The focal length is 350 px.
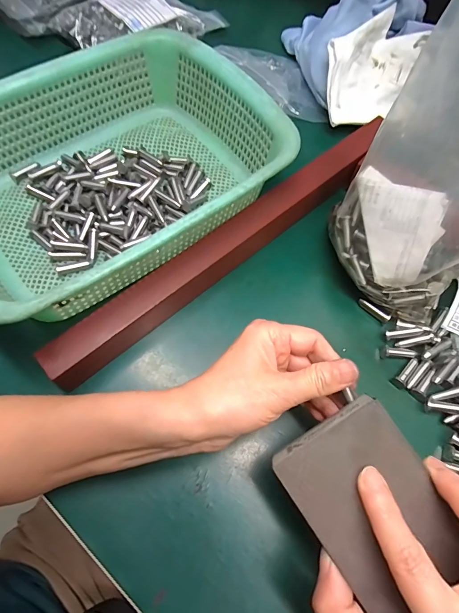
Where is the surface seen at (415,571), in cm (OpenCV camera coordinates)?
(8.2, 11.7, 15.6)

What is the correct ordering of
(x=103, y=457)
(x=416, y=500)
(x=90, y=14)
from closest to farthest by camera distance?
(x=416, y=500) → (x=103, y=457) → (x=90, y=14)

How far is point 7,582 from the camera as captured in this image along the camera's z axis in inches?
13.45

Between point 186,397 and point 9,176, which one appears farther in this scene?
point 9,176

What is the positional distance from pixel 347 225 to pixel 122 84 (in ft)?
0.890

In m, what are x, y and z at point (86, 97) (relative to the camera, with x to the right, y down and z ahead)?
(-0.142, -0.207, 0.349)

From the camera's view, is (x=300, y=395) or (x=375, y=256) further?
(x=375, y=256)

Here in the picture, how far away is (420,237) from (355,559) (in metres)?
0.213

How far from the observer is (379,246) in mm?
281

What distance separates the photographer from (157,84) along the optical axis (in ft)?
1.244

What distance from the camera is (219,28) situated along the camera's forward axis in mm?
463

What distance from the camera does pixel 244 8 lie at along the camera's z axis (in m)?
0.537

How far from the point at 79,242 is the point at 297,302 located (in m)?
0.208

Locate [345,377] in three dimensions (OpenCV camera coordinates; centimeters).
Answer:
(6.7, 4.1, 20.3)

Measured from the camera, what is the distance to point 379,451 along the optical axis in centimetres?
18.8

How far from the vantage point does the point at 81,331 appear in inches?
10.24

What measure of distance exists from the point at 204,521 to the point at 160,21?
0.540 m

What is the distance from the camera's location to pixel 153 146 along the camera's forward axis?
14.98 inches

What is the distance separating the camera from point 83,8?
1.410 ft

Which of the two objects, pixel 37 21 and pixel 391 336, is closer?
pixel 391 336

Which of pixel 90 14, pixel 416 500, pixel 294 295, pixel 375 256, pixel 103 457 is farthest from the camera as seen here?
pixel 90 14

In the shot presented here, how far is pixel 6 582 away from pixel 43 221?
0.349m

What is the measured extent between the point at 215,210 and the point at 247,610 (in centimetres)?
27.1
